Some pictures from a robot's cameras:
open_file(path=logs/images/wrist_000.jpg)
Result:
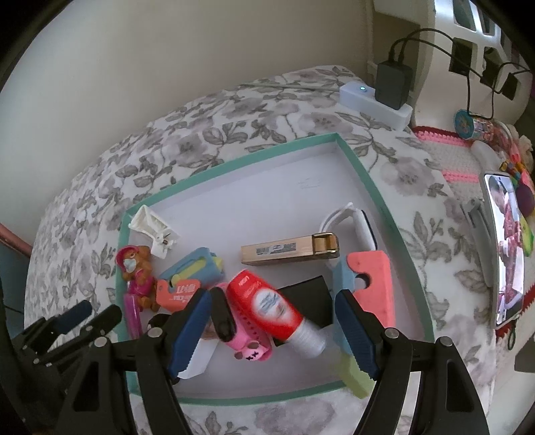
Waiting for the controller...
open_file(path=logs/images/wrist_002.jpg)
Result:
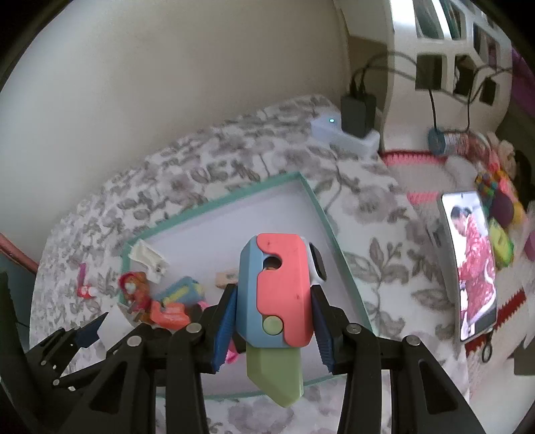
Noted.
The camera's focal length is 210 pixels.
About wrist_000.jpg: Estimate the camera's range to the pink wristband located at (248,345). 0.119 meters
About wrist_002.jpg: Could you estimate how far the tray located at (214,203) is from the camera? 0.264 meters
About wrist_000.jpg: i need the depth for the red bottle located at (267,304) 0.119 meters
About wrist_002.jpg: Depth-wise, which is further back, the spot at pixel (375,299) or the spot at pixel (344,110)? the spot at pixel (344,110)
